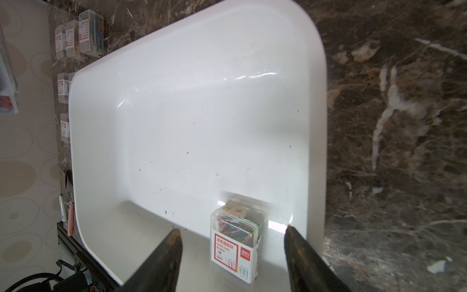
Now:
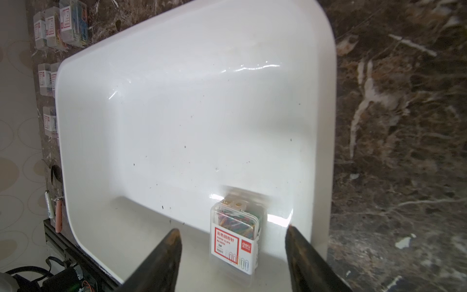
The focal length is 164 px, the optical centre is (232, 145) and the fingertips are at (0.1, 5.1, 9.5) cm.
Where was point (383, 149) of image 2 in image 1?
[410, 161]
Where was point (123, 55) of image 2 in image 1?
[135, 64]
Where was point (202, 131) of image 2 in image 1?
[204, 137]
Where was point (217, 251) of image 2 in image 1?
[217, 258]
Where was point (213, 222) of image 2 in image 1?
[213, 228]
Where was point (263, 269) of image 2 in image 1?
[263, 278]
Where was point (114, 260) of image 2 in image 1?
[120, 265]
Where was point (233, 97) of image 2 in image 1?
[236, 104]
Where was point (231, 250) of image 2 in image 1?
[231, 257]
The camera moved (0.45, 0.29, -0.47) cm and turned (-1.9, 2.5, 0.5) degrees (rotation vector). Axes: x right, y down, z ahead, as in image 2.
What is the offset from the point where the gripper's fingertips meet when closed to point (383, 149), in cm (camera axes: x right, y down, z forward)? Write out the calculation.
Same point in image 1: (410, 161)
Lens distortion: small
With the camera's turn undone = (410, 161) rotated by (1.9, -2.5, -0.5) degrees = (395, 153)
Parallax in x = 395 - 383 = 12 px
Pixels from centre = 395 - 232 = 163 px
Depth = (focal length · move right - pixels from centre · move ahead) / parallax = (164 · 0.45 - 163 · (-0.47)) / 12 = (73.8 - (-76.61)) / 12 = 150.41 / 12 = 12.5 cm
Right of the camera = (x - centre x) · depth / focal length = (383 - 232) · 12.5 / 164 = 11.5 cm
Down from the camera = (y - centre y) · depth / focal length = (149 - 145) · 12.5 / 164 = 0.3 cm
From the fingertips = (right, down, depth) - fingertips = (11.5, 0.3, 12.5) - (0.1, 5.1, 9.5) = (11.4, -4.8, 3.0) cm
Would closing now pinch that exact spot? no
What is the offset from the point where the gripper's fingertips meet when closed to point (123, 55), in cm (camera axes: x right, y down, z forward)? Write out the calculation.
Same point in image 1: (135, 64)
Lens distortion: small
With the camera's turn undone = (135, 64) rotated by (1.9, -2.5, -0.5) degrees = (122, 56)
Parallax in x = 122 - 123 = -1 px, too small to triangulate
Depth ≈ 17.5 cm
Right of the camera ≈ -11.7 cm
Down from the camera ≈ -8.9 cm
From the fingertips = (right, down, depth) - fingertips = (-11.7, -8.9, 17.5) - (0.1, 5.1, 9.5) = (-11.8, -14.0, 8.0) cm
Would closing now pinch that exact spot? no
